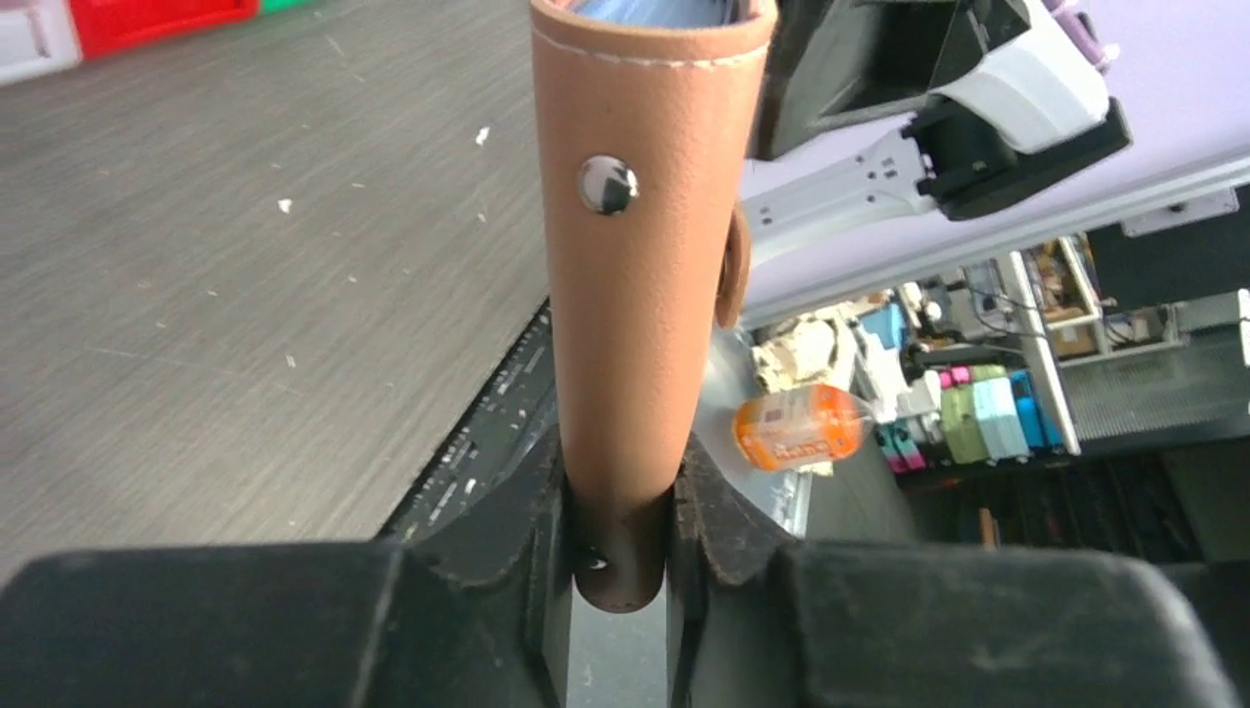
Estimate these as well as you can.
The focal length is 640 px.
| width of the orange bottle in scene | 9.7 centimetres |
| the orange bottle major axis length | 17.8 centimetres |
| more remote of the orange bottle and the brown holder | The orange bottle |
